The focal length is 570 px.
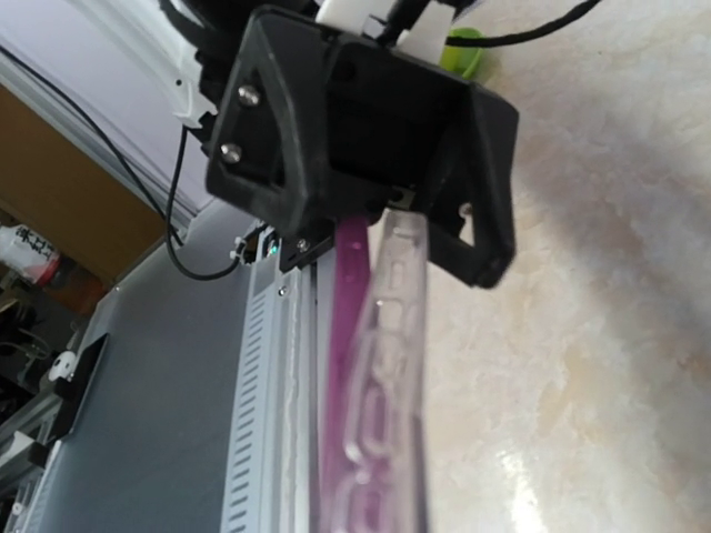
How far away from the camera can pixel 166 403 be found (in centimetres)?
52.9

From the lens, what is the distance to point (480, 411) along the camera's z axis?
0.952 feet

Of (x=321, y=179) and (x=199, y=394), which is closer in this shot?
(x=321, y=179)

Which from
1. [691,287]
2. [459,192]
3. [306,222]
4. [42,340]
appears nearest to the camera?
[306,222]

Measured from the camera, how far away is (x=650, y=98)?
341 millimetres

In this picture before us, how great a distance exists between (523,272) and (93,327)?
0.747m

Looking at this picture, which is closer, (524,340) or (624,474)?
(624,474)

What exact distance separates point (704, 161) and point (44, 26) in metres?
0.740

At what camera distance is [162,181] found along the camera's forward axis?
810mm

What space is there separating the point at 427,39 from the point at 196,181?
66.1 cm

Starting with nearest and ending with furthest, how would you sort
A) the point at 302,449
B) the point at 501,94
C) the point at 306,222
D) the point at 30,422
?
the point at 306,222
the point at 302,449
the point at 501,94
the point at 30,422

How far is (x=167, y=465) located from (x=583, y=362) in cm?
35.5

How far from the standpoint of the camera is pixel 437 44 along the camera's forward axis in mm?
207

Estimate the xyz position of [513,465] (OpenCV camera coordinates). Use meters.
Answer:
(0.078, 0.095, 0.257)

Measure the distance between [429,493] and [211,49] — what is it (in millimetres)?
258

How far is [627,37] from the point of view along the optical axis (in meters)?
0.397

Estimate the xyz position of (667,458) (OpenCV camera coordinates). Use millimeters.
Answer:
(131, 79, 209)

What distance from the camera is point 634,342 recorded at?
25.2cm

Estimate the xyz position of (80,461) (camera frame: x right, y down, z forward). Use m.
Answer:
(-0.305, 0.220, 0.587)

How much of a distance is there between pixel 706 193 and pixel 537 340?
0.396ft

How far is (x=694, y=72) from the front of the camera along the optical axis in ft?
1.069

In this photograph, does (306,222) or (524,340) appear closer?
(306,222)

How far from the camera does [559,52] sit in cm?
44.8
